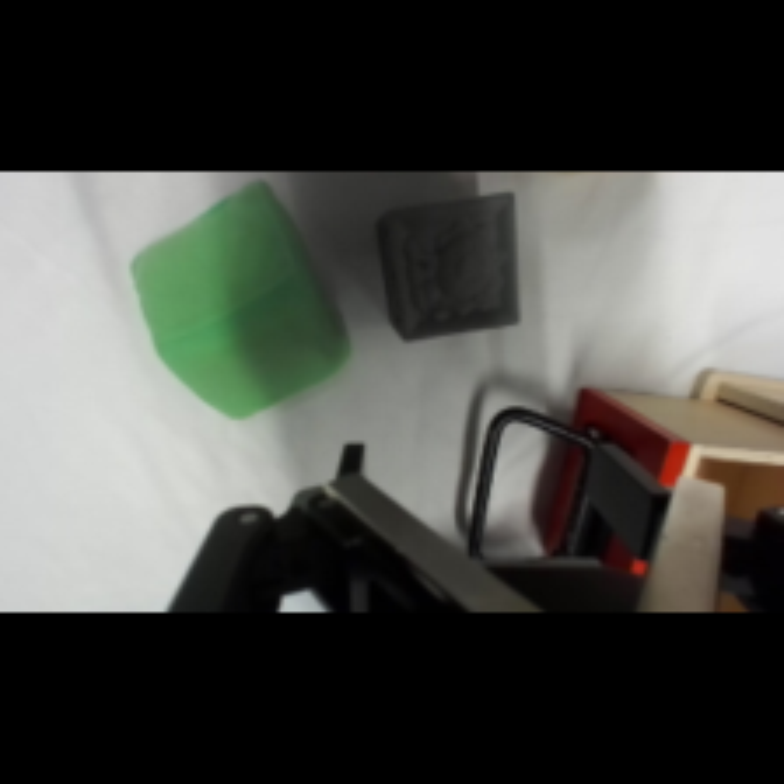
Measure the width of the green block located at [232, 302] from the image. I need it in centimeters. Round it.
Somewhere near 8 centimeters.

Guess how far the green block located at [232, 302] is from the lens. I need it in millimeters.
I'd estimate 191 millimeters.

